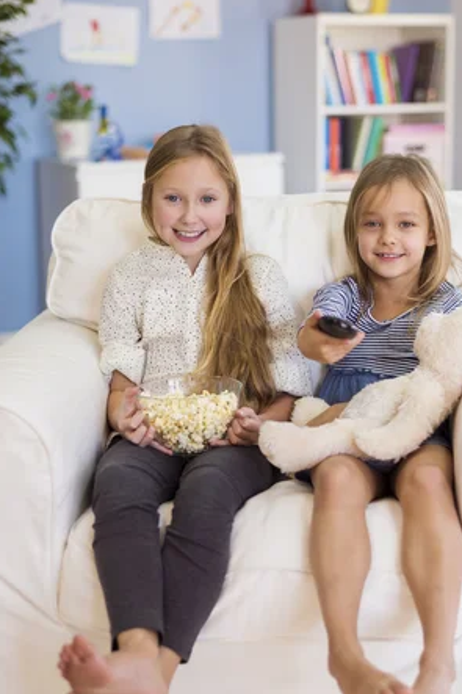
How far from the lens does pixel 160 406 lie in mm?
1788

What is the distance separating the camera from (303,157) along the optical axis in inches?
170

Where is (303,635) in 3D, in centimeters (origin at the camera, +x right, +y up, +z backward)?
(10, -39, -157)

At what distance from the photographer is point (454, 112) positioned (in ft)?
15.3

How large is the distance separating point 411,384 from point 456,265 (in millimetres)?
371

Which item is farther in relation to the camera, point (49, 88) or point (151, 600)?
point (49, 88)

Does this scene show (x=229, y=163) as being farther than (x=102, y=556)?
Yes

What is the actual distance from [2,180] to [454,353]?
265cm

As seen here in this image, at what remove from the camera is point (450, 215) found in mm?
2070

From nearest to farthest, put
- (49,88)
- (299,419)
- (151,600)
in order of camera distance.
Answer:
(151,600)
(299,419)
(49,88)

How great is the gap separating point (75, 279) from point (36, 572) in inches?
27.4

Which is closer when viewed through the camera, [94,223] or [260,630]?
[260,630]

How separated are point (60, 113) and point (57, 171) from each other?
201mm

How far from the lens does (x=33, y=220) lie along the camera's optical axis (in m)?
4.25

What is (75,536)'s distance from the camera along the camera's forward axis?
162cm

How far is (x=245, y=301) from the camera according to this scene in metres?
1.97

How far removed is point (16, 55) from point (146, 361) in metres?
2.42

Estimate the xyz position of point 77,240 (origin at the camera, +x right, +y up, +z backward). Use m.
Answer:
(-0.28, 0.20, -2.16)

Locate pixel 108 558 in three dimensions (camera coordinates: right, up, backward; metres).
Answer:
(-0.16, -0.27, -1.52)

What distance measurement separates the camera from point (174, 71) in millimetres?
4345

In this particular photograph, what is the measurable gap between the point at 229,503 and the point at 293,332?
1.44 feet

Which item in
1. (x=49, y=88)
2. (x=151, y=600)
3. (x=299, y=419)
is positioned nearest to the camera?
(x=151, y=600)

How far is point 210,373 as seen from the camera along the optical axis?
6.40 feet
